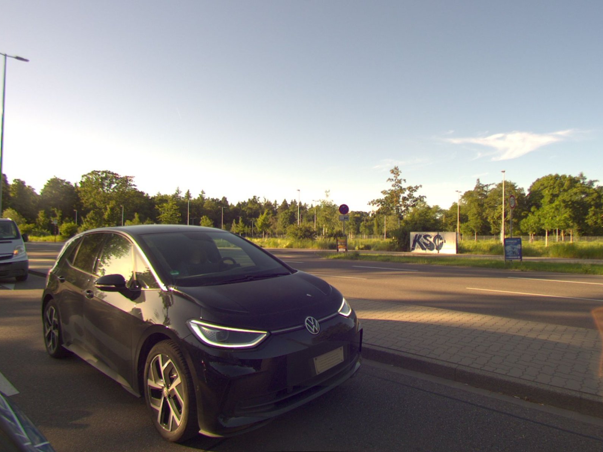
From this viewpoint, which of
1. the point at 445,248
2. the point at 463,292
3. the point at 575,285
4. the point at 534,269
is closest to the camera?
the point at 463,292

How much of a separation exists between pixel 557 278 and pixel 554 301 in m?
5.36

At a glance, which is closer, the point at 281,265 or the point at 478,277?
the point at 281,265

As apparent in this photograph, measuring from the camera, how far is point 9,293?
9508 millimetres

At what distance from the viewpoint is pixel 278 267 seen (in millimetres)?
4052

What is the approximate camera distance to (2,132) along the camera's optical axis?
23310 mm

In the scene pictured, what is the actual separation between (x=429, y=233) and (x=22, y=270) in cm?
2201

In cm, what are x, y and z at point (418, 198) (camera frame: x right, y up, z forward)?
(900, 208, 2875)

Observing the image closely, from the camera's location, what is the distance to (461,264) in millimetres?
16614

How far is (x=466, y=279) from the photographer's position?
11.4 metres

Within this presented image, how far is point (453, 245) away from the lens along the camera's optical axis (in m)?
24.3

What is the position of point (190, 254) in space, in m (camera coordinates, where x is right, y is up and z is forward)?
(-1.34, -0.33, 4.59)

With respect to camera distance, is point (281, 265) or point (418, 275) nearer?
point (281, 265)

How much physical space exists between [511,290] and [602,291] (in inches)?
82.2

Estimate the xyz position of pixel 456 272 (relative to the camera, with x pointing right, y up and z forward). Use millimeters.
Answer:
(5654, -1648, 13548)

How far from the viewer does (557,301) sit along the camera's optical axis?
7.44m

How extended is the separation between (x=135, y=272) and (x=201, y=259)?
0.78 metres

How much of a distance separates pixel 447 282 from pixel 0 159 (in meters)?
26.4

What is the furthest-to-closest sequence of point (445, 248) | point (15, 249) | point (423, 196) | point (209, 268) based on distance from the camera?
1. point (423, 196)
2. point (445, 248)
3. point (15, 249)
4. point (209, 268)

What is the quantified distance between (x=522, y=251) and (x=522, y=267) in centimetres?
79

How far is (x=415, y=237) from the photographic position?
2598cm

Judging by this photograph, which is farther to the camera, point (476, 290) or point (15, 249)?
point (15, 249)

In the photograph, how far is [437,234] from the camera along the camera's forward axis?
24968mm
